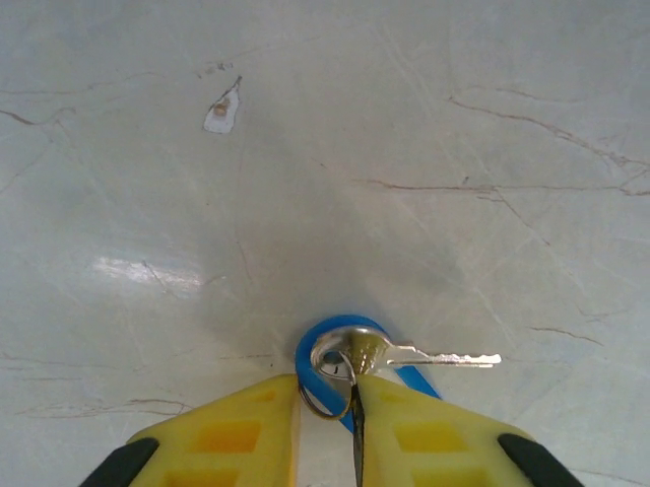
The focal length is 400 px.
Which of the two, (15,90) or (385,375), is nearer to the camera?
(15,90)

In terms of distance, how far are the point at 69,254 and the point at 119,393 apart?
1.41 inches

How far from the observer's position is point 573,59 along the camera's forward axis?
0.247ft

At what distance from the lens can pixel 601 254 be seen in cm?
8.8

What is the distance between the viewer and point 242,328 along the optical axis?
9.1cm

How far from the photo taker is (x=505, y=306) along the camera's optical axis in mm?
91

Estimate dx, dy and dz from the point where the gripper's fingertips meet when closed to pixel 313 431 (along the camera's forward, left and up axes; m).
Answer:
(0.008, 0.003, -0.012)

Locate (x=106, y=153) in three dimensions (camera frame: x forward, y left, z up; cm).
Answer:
(7.9, 4.2, 1.8)

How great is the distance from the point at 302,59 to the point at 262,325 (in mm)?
56

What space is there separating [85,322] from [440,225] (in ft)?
0.27

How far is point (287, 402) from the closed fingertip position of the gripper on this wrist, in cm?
2.0

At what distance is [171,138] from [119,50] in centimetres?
1.8

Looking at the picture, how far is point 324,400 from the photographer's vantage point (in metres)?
0.09

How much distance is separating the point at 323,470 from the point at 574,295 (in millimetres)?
76

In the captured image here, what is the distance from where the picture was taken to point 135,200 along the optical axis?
0.08 m

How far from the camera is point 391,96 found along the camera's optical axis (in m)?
0.08

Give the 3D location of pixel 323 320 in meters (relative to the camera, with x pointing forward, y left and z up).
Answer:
(0.091, -0.001, -0.017)

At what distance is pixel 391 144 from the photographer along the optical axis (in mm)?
79

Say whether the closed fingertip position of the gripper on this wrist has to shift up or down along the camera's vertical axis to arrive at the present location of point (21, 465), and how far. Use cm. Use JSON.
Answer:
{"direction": "down", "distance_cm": 2.1}

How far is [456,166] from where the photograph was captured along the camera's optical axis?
0.266 ft

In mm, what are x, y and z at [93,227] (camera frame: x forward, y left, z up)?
(83, 47, 4)

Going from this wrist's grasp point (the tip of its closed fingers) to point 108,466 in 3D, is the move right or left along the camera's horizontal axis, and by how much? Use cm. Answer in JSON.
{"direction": "left", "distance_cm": 3.2}

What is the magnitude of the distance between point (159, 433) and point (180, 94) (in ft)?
0.20
